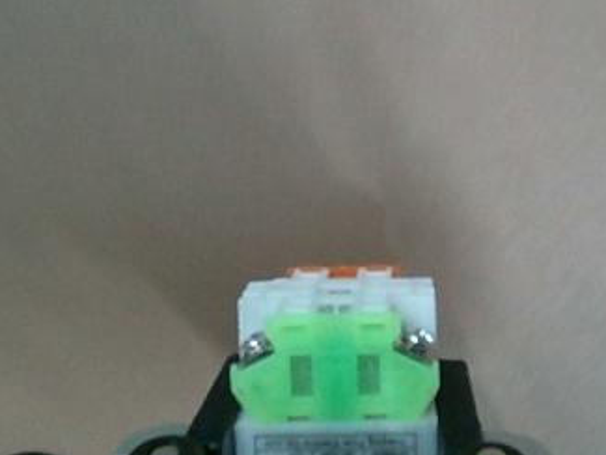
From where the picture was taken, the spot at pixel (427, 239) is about 17.7 cm away.
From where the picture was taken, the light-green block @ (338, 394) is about 12.8 cm away.
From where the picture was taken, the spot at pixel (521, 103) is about 16.7 cm away.
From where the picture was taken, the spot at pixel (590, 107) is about 16.5 cm away.
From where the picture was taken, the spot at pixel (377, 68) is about 17.0 cm away.
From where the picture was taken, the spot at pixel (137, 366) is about 19.3 cm away.
